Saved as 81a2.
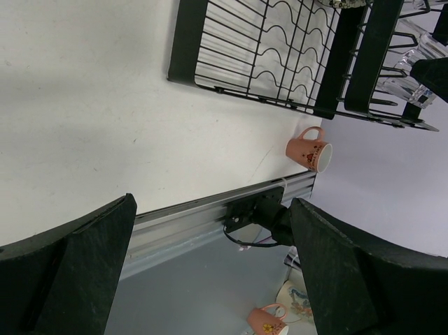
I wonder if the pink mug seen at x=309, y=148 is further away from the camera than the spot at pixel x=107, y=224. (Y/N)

Y.

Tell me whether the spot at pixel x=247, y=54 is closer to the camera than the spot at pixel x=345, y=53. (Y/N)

Y.

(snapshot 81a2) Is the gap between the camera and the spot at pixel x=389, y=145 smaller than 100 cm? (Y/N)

Y.

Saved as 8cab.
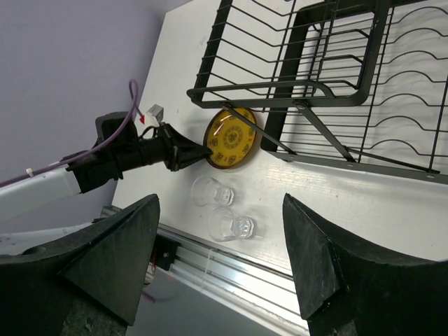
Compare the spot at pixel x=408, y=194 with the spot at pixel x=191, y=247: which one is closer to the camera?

I'd say the spot at pixel x=408, y=194.

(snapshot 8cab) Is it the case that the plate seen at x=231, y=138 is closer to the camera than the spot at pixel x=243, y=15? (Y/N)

Y.

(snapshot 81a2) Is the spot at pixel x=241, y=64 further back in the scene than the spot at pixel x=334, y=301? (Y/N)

Y.

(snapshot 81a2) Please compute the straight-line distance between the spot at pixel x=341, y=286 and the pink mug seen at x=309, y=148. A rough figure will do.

That's roughly 54 cm.

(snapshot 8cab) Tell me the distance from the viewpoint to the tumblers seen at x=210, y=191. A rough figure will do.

Depth: 63 cm.

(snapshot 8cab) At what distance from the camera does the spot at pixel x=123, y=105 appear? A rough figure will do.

94 cm.

